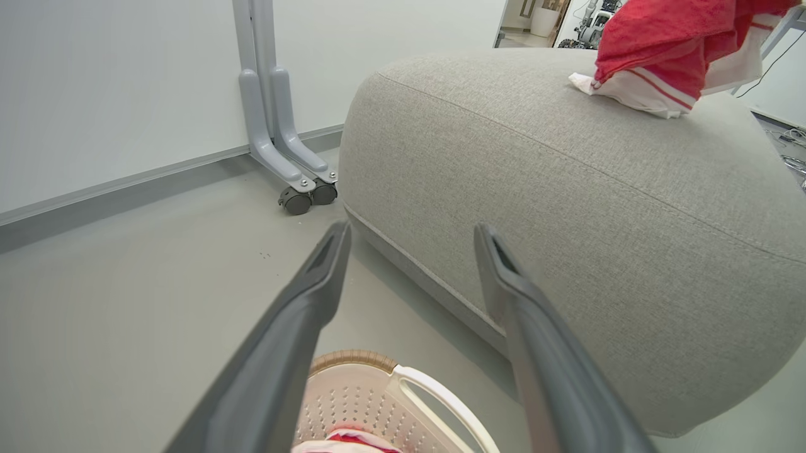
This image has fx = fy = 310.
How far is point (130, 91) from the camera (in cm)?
47.2
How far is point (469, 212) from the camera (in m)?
0.334
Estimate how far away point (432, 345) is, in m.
0.464
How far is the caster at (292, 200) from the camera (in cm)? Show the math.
Real span ≈ 6.1 cm
Endpoints: (280, 195), (309, 208)
Apparent span = √((309 − 280)² + (208 − 195)²) = 32 px
Distance = focal length × real span / apparent span = 310 × 6.1 / 32 = 59.1 cm
